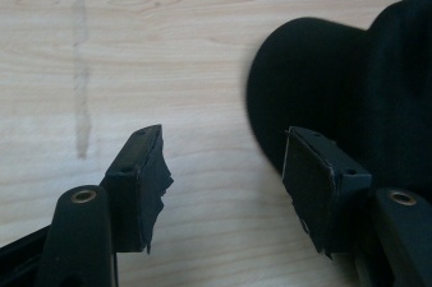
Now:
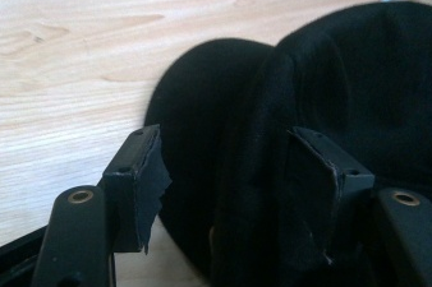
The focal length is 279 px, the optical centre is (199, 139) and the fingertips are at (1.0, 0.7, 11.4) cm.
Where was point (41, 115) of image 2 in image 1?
[163, 59]
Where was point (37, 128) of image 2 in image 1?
[160, 68]
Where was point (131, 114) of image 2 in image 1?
[234, 68]
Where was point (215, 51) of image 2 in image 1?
[305, 28]
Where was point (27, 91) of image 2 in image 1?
[151, 40]
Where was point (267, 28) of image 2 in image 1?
[346, 17]
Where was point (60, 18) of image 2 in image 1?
out of view
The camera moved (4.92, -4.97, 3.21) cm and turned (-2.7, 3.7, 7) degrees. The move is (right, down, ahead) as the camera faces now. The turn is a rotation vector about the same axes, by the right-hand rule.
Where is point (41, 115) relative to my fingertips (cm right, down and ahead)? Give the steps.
Match in image 1: (163, 59)
Lens distortion: small
With the camera's turn undone = (163, 59) rotated by (2.7, -3.7, -7) degrees = (133, 50)
Parallax in x = 133 - 41 = 92 px
Pixels from centre = 133 - 199 = -66 px
Depth = (focal length · move right - pixels from centre · move ahead) / parallax = (279 · 4.92 - (-66) · 3.21) / 92 = (1372.68 - (-211.86)) / 92 = 1584.54 / 92 = 17.2 cm
Right of the camera = (x - centre x) · depth / focal length = (41 - 199) · 17.2 / 279 = -9.7 cm
Down from the camera = (y - centre y) · depth / focal length = (115 - 139) · 17.2 / 279 = -1.5 cm
Offset = (right, down, depth) - fingertips = (-9.7, -1.5, 17.2) - (1.0, 0.7, 11.4) = (-10.7, -2.2, 5.8) cm
Would the fingertips close on that exact spot? no
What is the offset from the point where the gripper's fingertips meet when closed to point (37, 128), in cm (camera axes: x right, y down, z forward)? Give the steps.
Match in image 1: (160, 68)
Lens distortion: small
With the camera's turn undone = (160, 68) rotated by (2.7, -3.7, -7) degrees = (131, 59)
Parallax in x = 131 - 37 = 94 px
Pixels from centre = 131 - 199 = -68 px
Depth = (focal length · move right - pixels from centre · move ahead) / parallax = (279 · 4.92 - (-68) · 3.21) / 94 = (1372.68 - (-218.28)) / 94 = 1590.96 / 94 = 16.9 cm
Right of the camera = (x - centre x) · depth / focal length = (37 - 199) · 16.9 / 279 = -9.8 cm
Down from the camera = (y - centre y) · depth / focal length = (128 - 139) · 16.9 / 279 = -0.7 cm
Offset = (right, down, depth) - fingertips = (-9.8, -0.7, 16.9) - (1.0, 0.7, 11.4) = (-10.8, -1.4, 5.5) cm
Would the fingertips close on that exact spot? no
